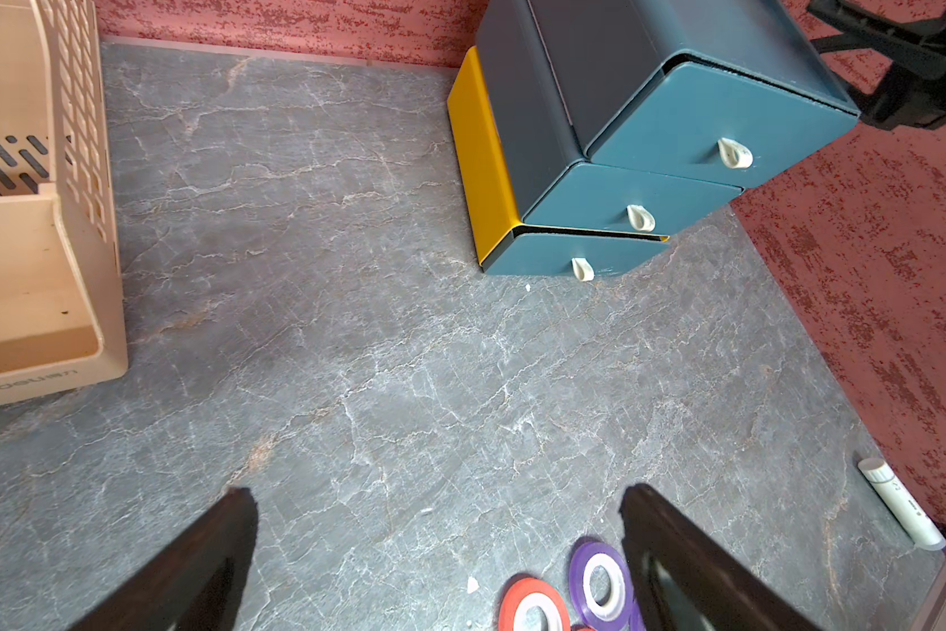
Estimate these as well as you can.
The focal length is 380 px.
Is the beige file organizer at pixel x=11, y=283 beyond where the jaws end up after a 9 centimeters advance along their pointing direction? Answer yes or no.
Yes
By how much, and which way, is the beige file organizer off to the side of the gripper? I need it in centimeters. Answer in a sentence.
Lining my fingers up with the beige file organizer takes a sideways move of 24.6 centimeters left.
